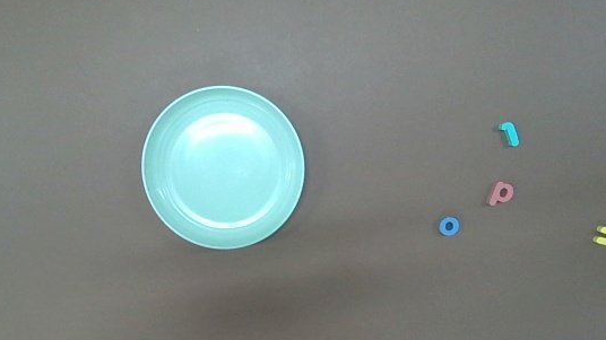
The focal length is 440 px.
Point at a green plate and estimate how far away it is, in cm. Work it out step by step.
Location: (223, 159)
Edges: (151, 131), (296, 204)
Apparent size = √((296 - 151)² + (204 - 131)²) = 162 px
Real size ≈ 19.7 cm
Distance = focal length × real size / apparent size = 440 × 19.7 / 162 = 53.5 cm
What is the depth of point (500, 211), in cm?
56.7
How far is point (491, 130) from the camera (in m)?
0.548
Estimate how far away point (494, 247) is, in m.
0.575
